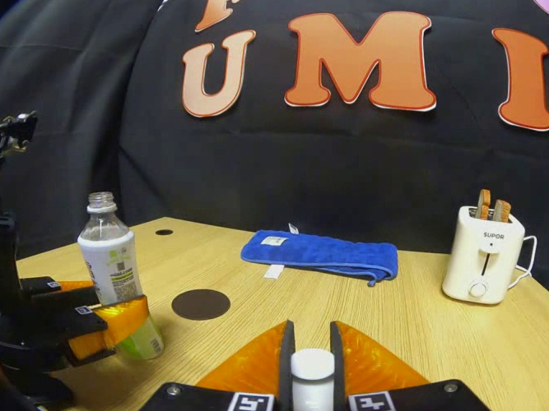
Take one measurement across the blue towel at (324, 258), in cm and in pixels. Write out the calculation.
Real span ≈ 32.8 cm
Edges: (242, 249), (397, 266)
Span in the image = √((397 - 242)² + (266 - 249)²) = 156 px
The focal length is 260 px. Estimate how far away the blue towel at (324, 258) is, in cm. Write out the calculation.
Distance from the camera = focal length × real span / span in the image = 260 × 32.8 / 156 = 54.7 cm
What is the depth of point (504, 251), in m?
0.30
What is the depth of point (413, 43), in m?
0.43
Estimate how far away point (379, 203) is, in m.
0.57
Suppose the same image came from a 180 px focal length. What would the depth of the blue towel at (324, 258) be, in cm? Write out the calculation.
Distance from the camera = focal length × real span / span in the image = 180 × 32.8 / 156 = 37.8 cm
